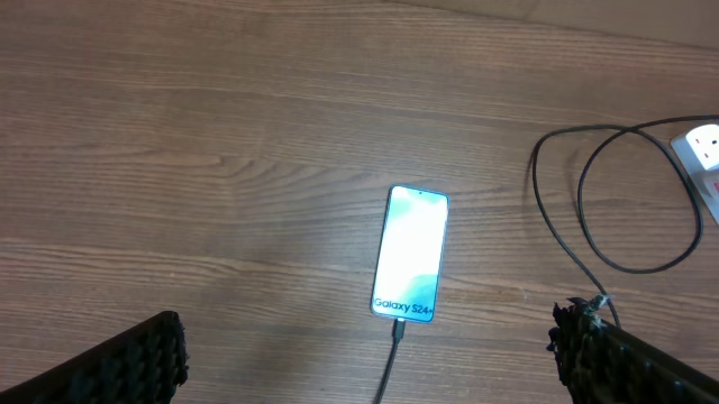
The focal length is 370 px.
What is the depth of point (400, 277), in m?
0.436
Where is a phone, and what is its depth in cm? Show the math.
Position in the image: (406, 292)
Edge pixels: (401, 318), (421, 190)
Size in pixels = √((421 − 401)² + (318 − 190)²) = 130 px
Real size ≈ 15.7 cm
Depth = focal length × real size ÷ size in pixels = 370 × 15.7 ÷ 130 = 44.7 cm
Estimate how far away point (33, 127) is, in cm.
43.2
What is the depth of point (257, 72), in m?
0.474
